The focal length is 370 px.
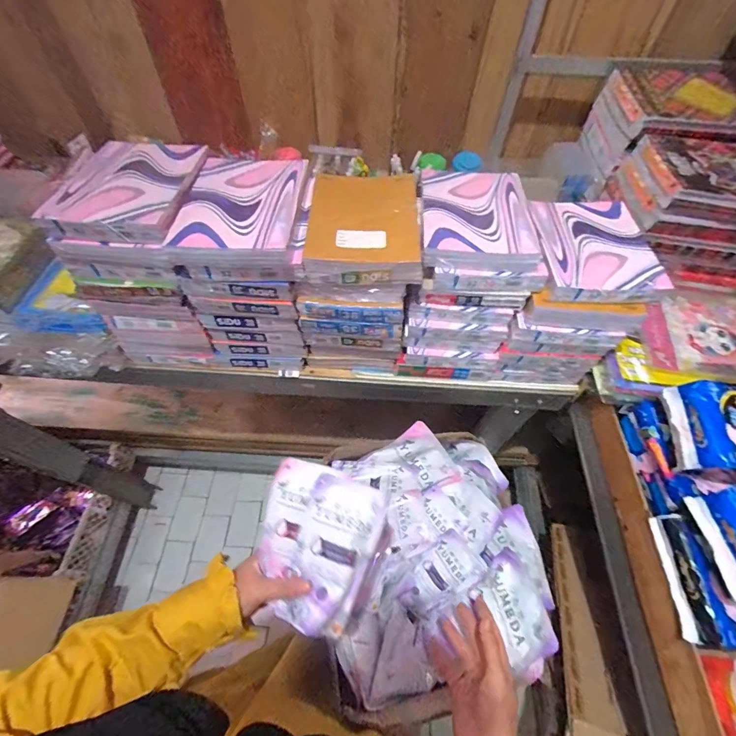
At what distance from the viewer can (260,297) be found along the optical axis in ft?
1.766

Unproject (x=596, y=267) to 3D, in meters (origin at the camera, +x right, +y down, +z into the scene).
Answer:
(0.332, -0.146, 0.536)

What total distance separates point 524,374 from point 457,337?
15.8 centimetres

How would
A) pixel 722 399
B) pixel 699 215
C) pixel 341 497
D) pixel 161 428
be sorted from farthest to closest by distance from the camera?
pixel 161 428 → pixel 699 215 → pixel 722 399 → pixel 341 497

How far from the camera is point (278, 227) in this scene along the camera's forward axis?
485 millimetres

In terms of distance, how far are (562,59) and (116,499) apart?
1.611 m

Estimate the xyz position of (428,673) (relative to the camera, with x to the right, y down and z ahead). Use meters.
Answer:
(0.093, 0.470, 0.568)

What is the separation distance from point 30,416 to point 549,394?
4.943ft

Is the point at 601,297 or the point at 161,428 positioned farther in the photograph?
the point at 161,428

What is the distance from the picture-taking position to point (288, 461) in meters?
0.430

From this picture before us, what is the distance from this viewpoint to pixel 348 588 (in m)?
0.389

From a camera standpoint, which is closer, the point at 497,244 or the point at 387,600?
the point at 497,244

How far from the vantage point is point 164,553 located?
123.3cm

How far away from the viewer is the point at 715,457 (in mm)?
490

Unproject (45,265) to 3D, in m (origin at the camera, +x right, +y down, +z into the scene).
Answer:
(-0.565, -0.179, 0.644)

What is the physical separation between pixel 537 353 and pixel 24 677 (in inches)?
27.60

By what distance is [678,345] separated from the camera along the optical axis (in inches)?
25.56

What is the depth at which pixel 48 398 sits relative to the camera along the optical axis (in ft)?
3.775

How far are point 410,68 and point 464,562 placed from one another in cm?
106.3

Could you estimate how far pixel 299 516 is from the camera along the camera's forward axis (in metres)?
0.408

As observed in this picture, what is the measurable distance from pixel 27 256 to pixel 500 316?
33.11 inches

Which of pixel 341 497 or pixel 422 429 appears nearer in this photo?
pixel 341 497

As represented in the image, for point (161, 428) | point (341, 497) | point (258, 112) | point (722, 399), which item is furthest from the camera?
point (161, 428)
